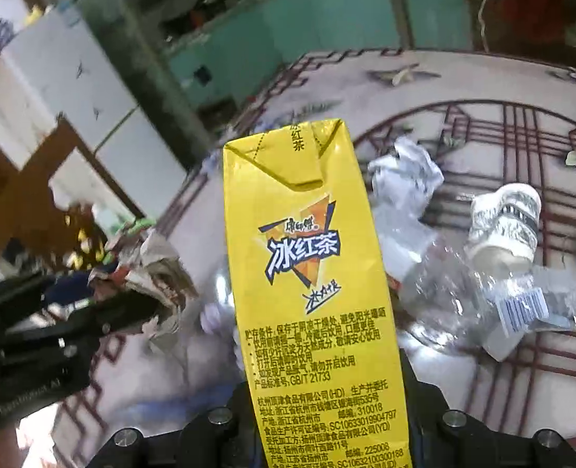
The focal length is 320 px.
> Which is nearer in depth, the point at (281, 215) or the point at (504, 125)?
point at (281, 215)
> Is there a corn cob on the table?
No, there is no corn cob in view.
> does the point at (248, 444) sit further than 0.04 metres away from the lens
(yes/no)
yes
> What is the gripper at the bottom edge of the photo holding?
A yellow drink carton
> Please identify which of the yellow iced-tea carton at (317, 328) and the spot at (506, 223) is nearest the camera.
yellow iced-tea carton
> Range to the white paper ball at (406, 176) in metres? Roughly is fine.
0.26
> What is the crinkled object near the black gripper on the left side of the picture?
A crumpled, pale ball-like piece of litter
